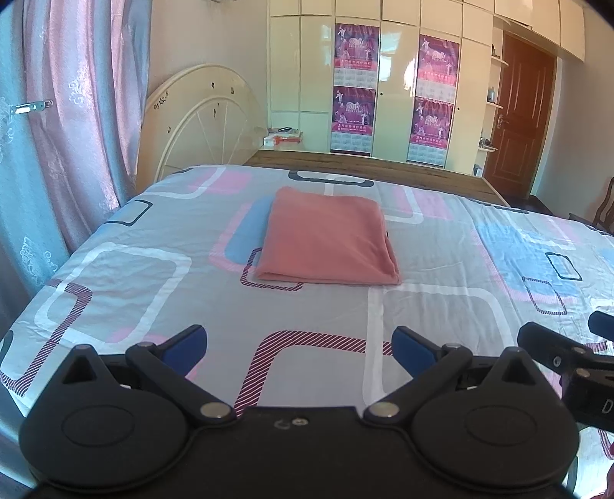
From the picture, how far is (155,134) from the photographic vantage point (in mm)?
958

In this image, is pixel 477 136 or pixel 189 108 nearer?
pixel 189 108

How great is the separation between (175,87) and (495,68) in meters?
3.120

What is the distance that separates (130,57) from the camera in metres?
0.635

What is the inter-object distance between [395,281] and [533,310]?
296mm

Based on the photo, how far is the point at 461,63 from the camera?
1835mm

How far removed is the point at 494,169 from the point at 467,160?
2.513 feet

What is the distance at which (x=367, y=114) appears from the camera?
2.338 meters

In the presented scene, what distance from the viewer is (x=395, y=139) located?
7.967 feet

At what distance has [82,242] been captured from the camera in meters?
0.573

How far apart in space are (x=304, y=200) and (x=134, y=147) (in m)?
0.637

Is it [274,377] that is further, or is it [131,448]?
[274,377]

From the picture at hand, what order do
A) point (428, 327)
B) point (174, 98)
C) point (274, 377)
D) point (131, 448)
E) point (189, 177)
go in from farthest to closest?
1. point (174, 98)
2. point (189, 177)
3. point (428, 327)
4. point (274, 377)
5. point (131, 448)

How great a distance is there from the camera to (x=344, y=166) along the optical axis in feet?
6.417

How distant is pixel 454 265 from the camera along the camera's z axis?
0.513 metres

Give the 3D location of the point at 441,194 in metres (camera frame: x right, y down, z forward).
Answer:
(0.422, -0.198, 0.767)

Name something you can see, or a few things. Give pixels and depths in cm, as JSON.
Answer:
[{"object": "patterned bedsheet", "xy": [153, 276], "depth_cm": 45.5}]

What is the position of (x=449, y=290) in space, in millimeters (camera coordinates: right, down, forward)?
(264, 53, 458)
